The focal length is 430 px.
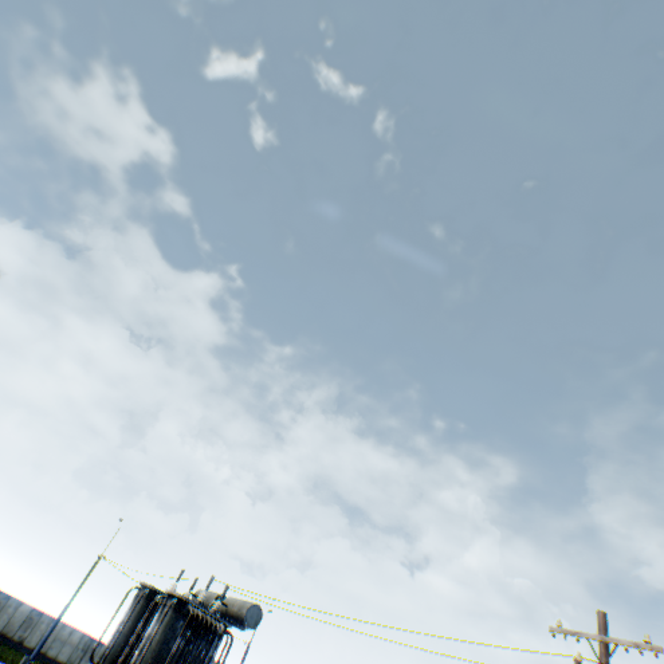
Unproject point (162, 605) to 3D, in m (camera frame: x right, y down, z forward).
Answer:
(-5.84, 9.38, 14.67)

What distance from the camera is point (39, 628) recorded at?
4273cm

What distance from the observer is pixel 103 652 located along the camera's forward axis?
15.0 metres

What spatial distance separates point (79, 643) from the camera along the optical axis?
147 ft

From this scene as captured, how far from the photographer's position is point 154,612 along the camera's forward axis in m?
15.6

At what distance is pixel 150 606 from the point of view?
1438cm

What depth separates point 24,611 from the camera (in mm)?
42315

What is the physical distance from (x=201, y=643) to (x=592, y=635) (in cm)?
1191

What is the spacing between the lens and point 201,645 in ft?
48.1

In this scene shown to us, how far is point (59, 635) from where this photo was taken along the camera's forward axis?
43.7 m

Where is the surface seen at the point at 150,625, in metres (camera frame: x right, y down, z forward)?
(-6.10, 9.83, 14.32)

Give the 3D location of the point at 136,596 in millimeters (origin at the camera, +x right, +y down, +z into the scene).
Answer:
(-7496, 10054, 16244)

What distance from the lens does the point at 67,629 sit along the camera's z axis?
1743 inches

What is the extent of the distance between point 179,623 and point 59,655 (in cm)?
4335
